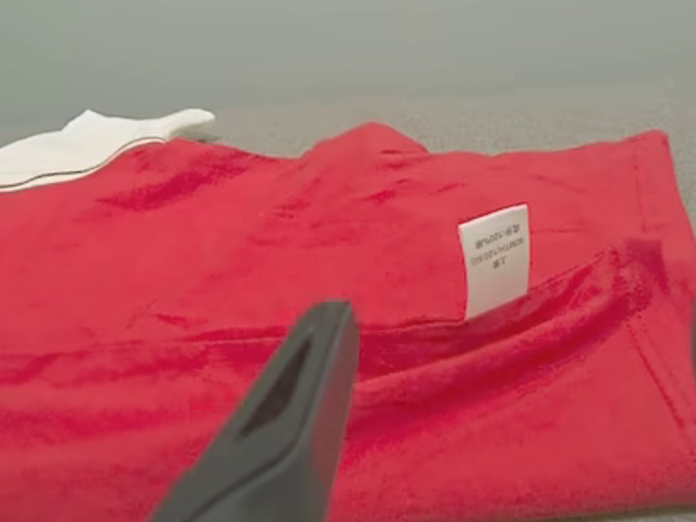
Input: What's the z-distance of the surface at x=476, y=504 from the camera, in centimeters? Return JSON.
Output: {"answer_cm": 22.3}
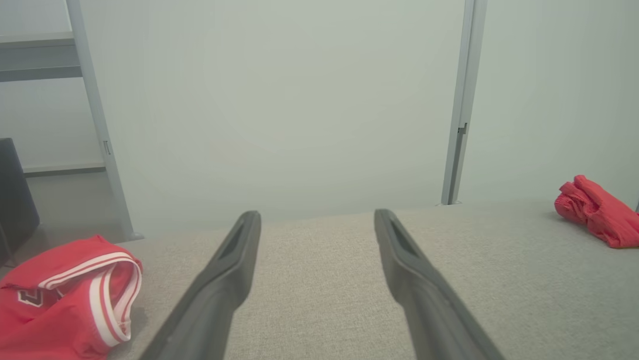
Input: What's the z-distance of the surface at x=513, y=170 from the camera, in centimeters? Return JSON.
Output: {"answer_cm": 97.6}
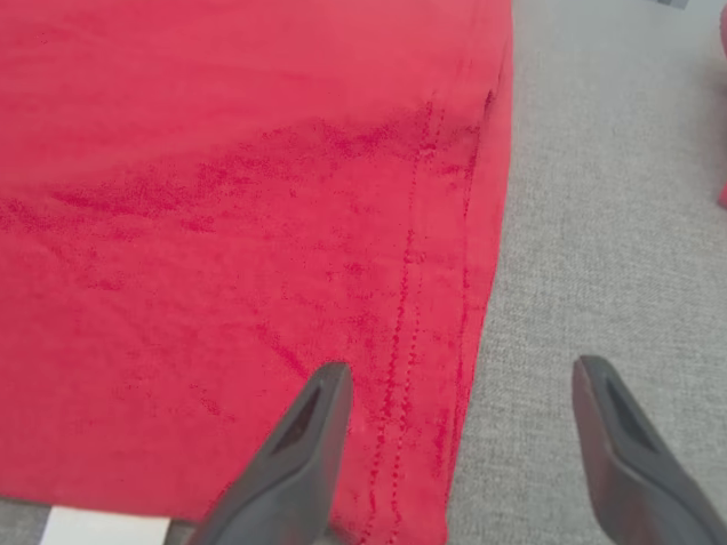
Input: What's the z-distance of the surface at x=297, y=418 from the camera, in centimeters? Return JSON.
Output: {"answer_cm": 9.1}
